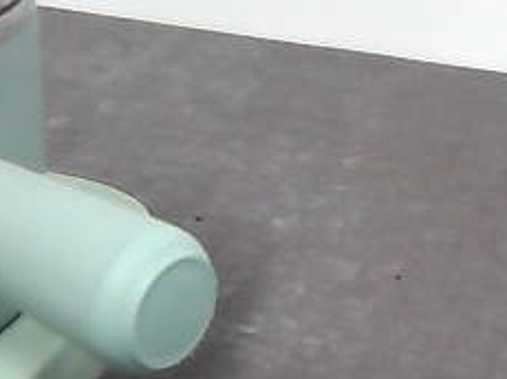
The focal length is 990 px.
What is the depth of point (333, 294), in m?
0.428
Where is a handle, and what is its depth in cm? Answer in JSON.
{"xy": [113, 276], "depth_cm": 19.3}
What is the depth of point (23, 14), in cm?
26.3
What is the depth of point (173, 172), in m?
0.521
